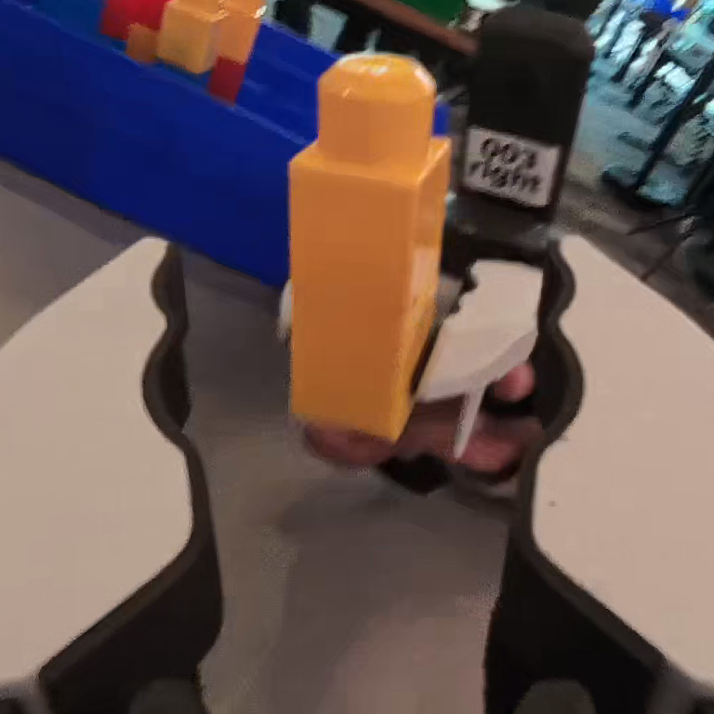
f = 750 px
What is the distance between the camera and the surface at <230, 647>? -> approximately 27.7 centimeters
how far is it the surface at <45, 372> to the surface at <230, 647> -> approximately 20.8 centimeters
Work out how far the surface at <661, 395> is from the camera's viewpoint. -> approximately 9.0 centimeters
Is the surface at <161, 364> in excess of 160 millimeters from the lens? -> no
